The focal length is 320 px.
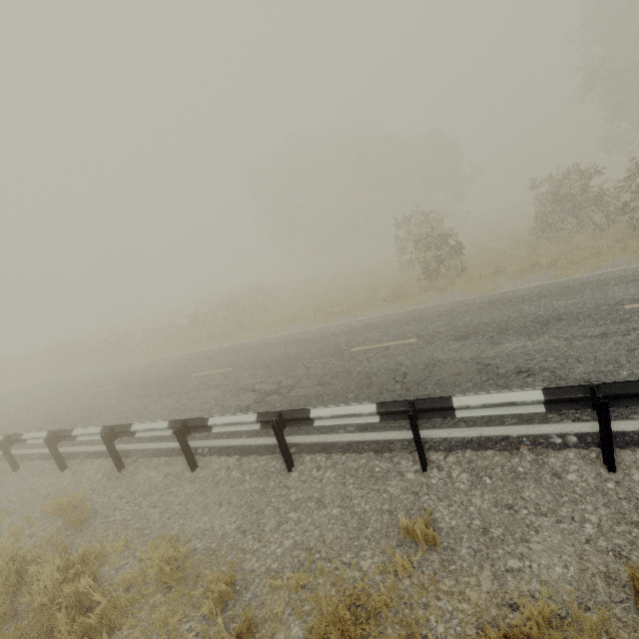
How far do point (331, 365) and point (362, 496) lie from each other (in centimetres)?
408

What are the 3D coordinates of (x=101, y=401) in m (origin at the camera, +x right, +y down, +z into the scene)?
(-7.61, 2.87, 11.15)

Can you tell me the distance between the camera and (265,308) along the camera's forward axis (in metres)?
21.0

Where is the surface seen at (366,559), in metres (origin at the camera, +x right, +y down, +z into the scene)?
(0.49, 2.48, 3.30)

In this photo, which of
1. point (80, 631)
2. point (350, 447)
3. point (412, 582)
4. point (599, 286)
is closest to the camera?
point (412, 582)

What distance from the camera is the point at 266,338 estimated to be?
1347 centimetres

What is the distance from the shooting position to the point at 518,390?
3.81 meters

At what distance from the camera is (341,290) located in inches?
770

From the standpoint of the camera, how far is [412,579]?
2.99m

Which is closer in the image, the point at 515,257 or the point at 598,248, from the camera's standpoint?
the point at 598,248

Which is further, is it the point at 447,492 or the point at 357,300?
the point at 357,300

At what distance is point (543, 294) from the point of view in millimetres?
8672

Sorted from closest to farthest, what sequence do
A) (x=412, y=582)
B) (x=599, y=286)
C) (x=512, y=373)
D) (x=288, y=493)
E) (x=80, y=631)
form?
(x=412, y=582)
(x=80, y=631)
(x=288, y=493)
(x=512, y=373)
(x=599, y=286)

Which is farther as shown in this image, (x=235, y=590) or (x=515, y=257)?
(x=515, y=257)

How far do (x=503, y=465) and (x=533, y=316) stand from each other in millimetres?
4720

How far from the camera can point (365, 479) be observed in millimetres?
4367

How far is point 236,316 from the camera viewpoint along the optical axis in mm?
19500

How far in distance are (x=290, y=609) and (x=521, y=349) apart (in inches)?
216

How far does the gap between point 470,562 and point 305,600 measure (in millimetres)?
1622

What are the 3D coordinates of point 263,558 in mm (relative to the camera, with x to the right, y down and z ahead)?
(-648, 2747, 3670)
